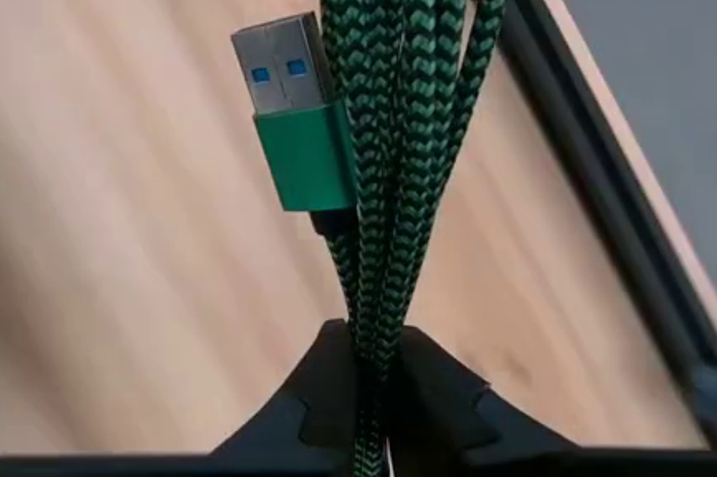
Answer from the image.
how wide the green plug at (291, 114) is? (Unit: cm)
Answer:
1.4 centimeters
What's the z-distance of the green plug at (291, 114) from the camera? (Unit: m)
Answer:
I'd say 0.080 meters.
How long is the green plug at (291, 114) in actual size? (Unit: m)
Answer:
I make the green plug at (291, 114) about 0.029 meters.
